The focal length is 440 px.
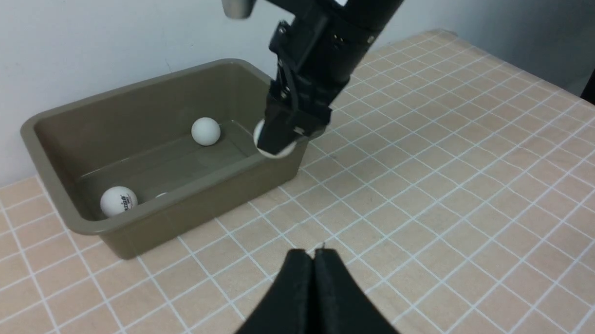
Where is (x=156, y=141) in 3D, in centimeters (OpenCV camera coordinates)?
(-20.2, -3.6, 63.2)

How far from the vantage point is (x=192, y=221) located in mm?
508

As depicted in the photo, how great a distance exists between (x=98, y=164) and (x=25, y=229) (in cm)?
12.0

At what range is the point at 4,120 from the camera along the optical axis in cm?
53.4

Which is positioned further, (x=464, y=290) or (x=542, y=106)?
(x=542, y=106)

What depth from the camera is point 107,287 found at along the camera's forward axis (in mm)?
462

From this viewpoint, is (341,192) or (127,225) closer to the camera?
(127,225)

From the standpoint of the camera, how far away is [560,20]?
1.360 metres

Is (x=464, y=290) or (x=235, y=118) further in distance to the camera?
(x=235, y=118)

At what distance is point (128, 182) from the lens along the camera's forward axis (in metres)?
0.582

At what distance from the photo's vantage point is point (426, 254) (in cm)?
51.0

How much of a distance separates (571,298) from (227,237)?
1.262 feet

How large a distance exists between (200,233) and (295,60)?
276mm

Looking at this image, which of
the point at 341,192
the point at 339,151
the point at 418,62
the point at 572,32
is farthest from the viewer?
the point at 572,32

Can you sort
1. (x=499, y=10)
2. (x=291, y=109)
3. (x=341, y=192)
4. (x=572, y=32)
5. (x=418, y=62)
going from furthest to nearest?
1. (x=572, y=32)
2. (x=499, y=10)
3. (x=418, y=62)
4. (x=341, y=192)
5. (x=291, y=109)

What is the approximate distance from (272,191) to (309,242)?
0.323 ft

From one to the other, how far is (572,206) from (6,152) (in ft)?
2.411

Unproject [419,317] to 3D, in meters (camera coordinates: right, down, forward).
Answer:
(0.125, 0.153, 0.445)

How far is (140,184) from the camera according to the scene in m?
0.578

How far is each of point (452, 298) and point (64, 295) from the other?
0.402m

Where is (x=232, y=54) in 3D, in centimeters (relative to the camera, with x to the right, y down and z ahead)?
(-10.0, -17.3, 67.8)

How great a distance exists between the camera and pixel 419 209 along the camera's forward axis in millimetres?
569

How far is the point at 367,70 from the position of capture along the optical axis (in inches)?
34.14
